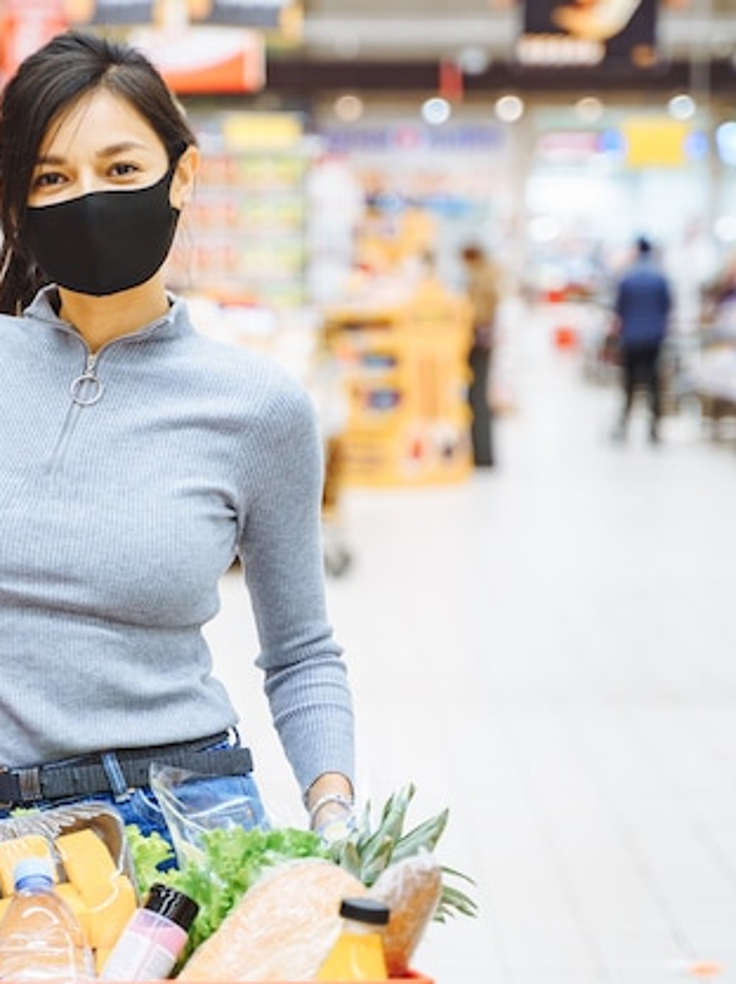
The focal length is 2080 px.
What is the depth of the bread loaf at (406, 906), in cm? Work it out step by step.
Endpoints: (403, 859), (402, 974)
Real size: about 9.4 cm
Size in the image = sqrt((403 - 402)^2 + (974 - 859)^2) = 115 px
Distance = focal length * real size / size in the image = 2080 * 9.4 / 115 = 170.0 cm
